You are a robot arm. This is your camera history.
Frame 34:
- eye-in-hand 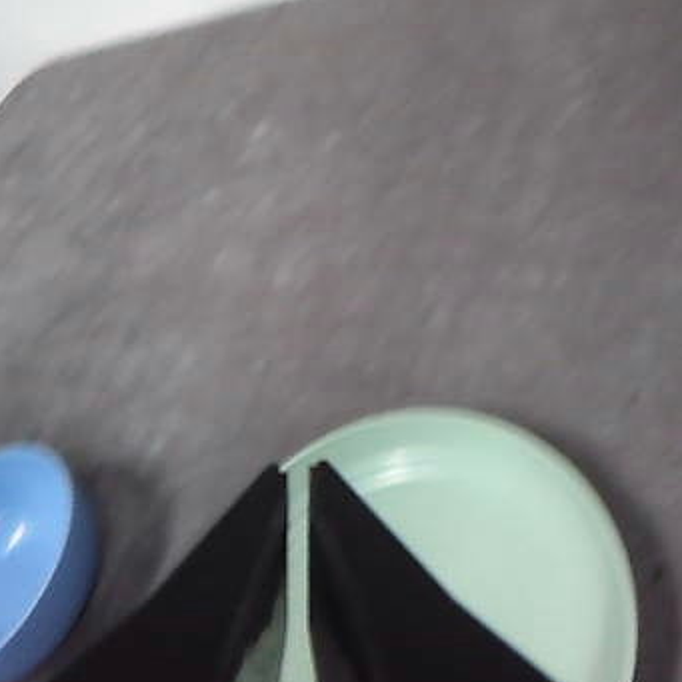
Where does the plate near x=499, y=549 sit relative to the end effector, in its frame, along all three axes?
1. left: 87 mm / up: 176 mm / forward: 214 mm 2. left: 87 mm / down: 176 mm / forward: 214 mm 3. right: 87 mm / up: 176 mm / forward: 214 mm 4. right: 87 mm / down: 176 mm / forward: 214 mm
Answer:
4. right: 87 mm / down: 176 mm / forward: 214 mm
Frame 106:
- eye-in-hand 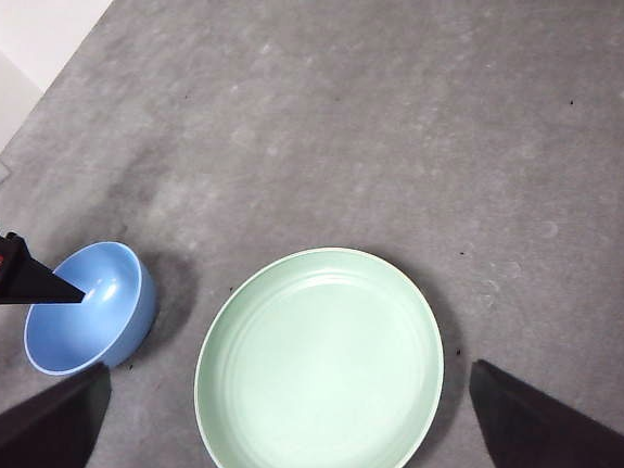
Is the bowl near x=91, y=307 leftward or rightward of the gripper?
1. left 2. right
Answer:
1. left
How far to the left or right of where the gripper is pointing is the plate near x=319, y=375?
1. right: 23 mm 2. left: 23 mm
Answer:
1. right: 23 mm
